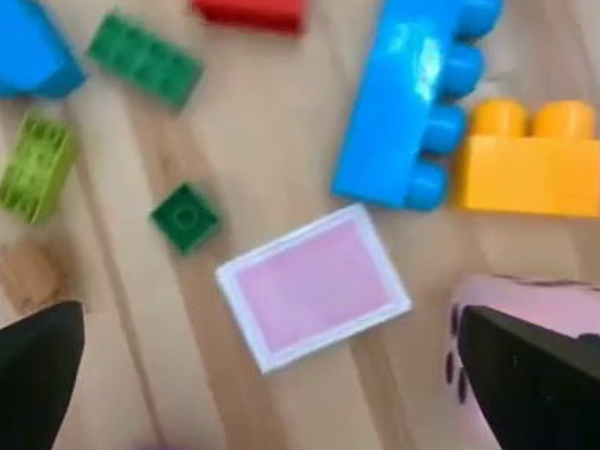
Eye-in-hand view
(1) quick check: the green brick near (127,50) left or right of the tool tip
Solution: left
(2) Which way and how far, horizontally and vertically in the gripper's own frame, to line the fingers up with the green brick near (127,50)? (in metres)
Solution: left 0.069, up 0.052
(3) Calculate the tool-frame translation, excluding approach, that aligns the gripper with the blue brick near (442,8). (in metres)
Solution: right 0.100, up 0.072
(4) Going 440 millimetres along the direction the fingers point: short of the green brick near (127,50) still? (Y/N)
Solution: N.
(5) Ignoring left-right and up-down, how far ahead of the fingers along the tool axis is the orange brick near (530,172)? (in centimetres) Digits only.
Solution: 15.8
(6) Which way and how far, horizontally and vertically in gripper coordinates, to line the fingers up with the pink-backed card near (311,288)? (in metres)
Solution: right 0.038, down 0.073
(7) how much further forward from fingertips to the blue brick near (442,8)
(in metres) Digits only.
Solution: 0.191
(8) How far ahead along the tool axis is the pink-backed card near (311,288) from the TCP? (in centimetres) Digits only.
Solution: 16.5
